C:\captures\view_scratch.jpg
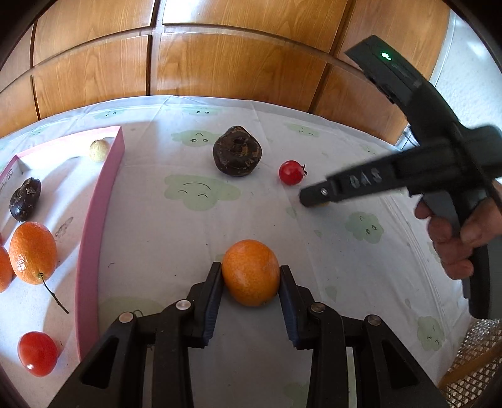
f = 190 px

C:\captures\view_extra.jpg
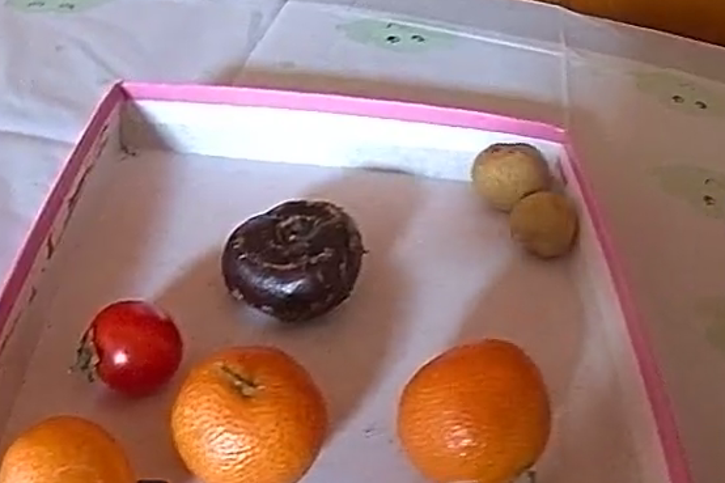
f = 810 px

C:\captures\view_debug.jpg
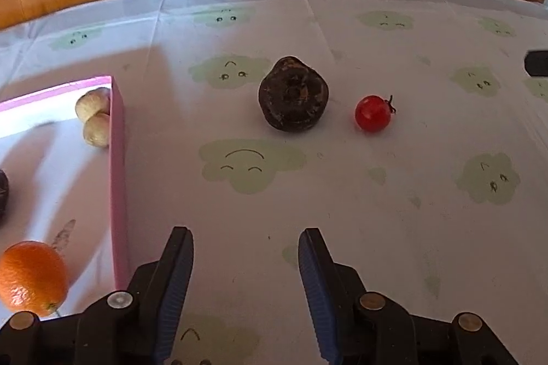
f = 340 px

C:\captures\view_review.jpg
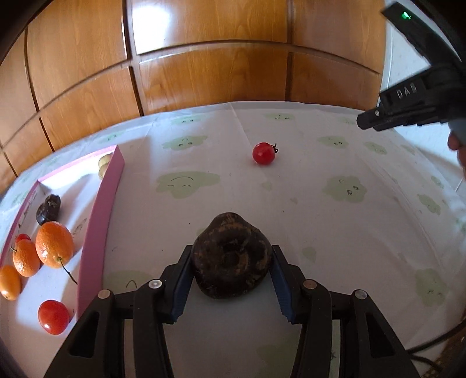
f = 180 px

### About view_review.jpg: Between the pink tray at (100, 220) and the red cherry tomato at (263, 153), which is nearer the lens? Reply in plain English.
the pink tray

